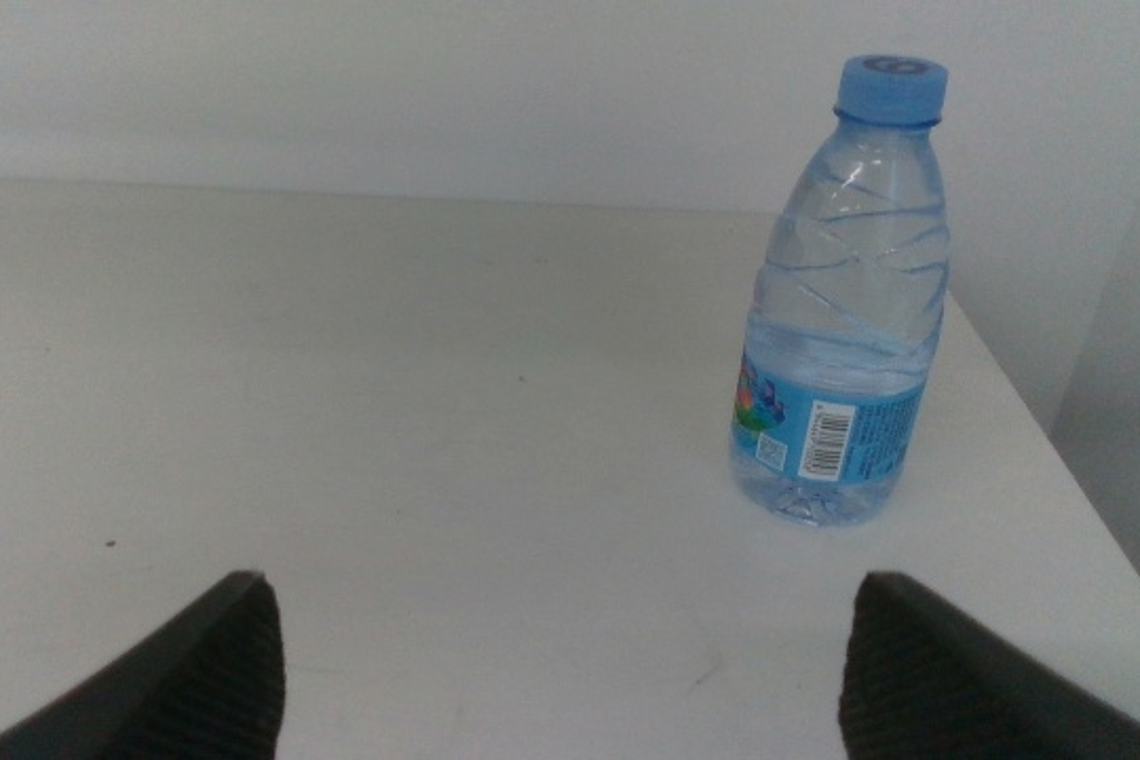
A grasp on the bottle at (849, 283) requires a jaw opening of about 6 cm.
